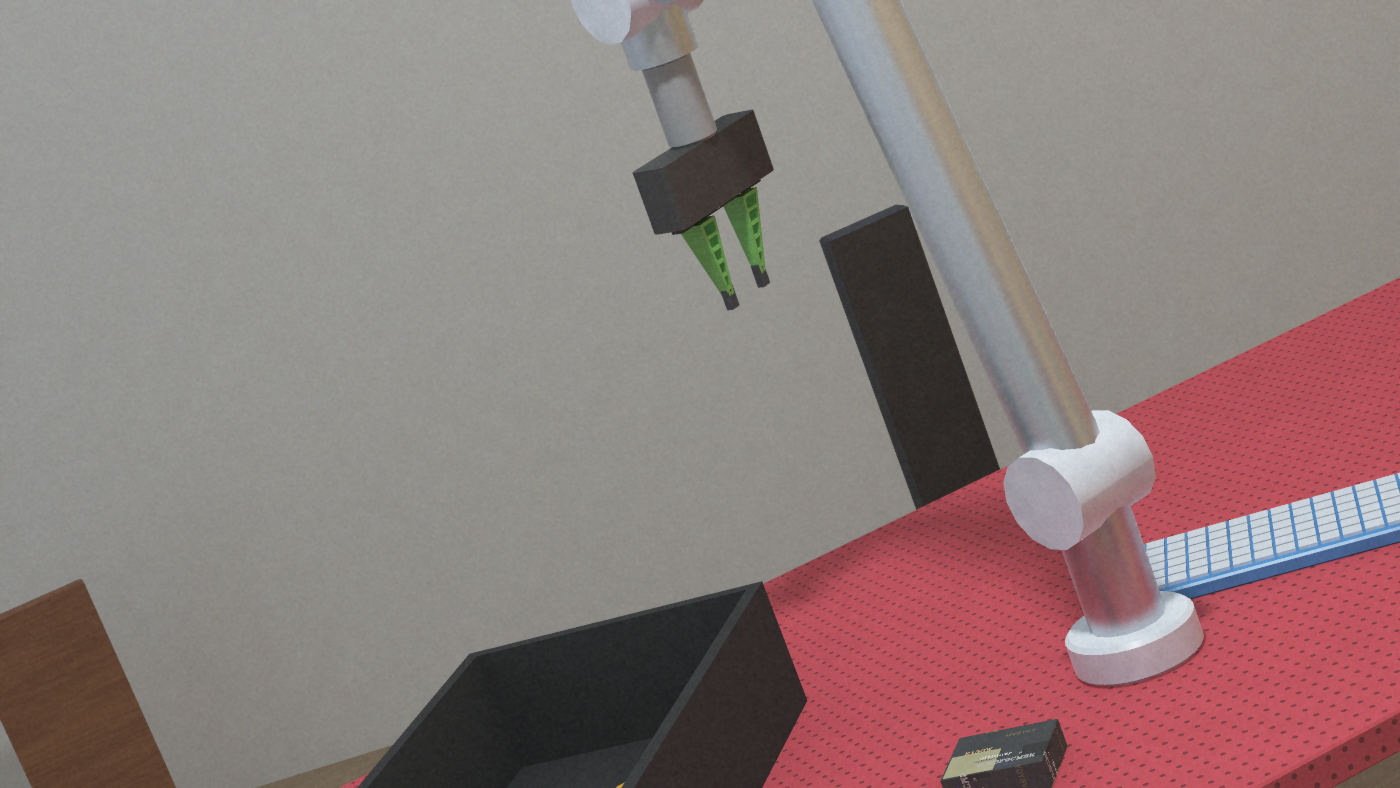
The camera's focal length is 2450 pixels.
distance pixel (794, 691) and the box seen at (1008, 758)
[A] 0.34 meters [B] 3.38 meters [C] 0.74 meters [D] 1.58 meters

A

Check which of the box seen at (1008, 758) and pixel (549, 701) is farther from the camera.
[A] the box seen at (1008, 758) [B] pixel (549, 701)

B

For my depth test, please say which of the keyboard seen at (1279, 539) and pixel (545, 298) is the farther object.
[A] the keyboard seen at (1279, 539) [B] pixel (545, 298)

B

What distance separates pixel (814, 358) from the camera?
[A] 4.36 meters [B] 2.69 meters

A

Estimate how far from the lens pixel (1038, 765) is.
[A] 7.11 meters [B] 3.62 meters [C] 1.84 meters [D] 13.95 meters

C

